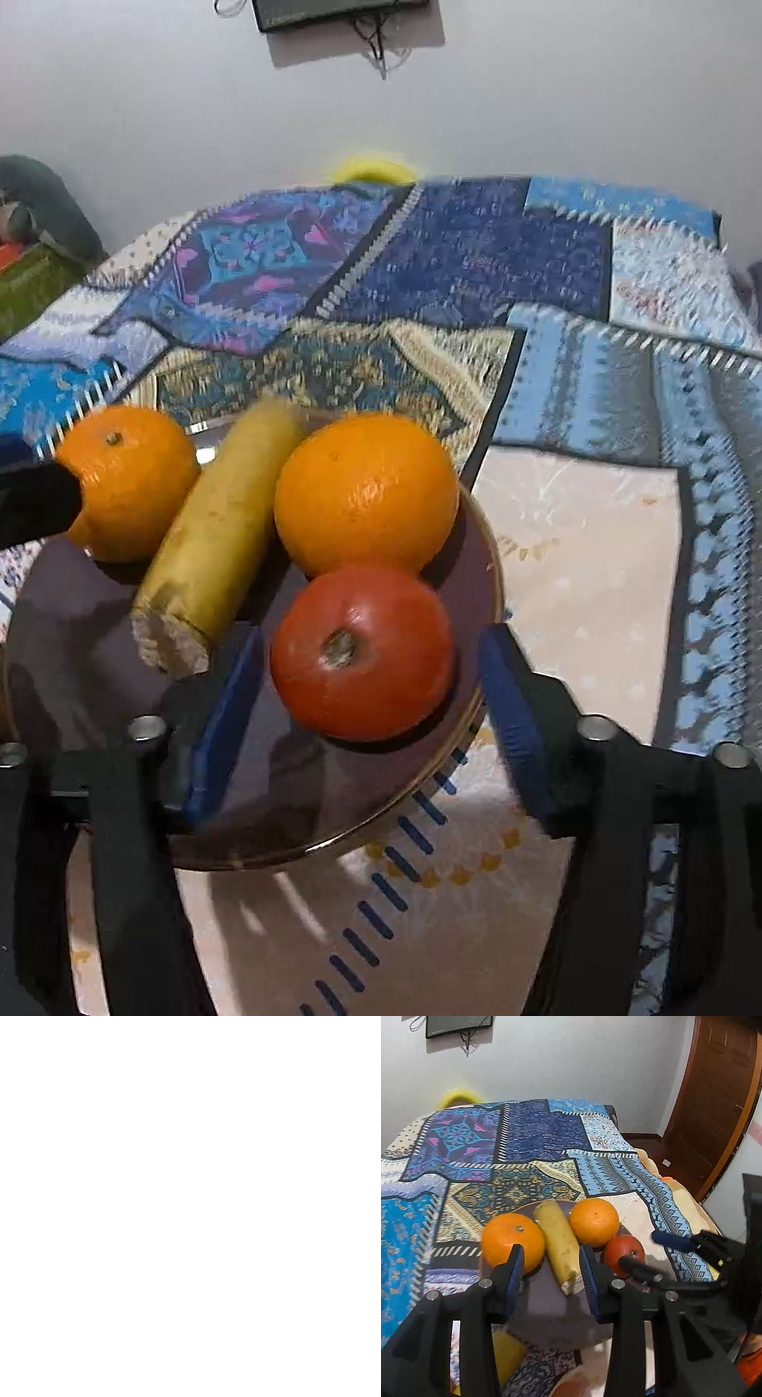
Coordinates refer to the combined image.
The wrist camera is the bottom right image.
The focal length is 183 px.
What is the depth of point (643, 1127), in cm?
174.6
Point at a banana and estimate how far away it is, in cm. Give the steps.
Position in the image: (559, 1246)
Edges: (546, 1252), (578, 1241)
Span in pixels = √((578 - 546)² + (1252 - 1241)²) = 34 px
Real span ≈ 3.6 cm
Depth = focal length · real span / span in pixels = 183 · 3.6 / 34 = 19.4 cm
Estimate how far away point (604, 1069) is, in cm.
110.5
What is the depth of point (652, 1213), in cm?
27.6
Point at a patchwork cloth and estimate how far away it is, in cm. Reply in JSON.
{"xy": [523, 1142], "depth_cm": 38.4}
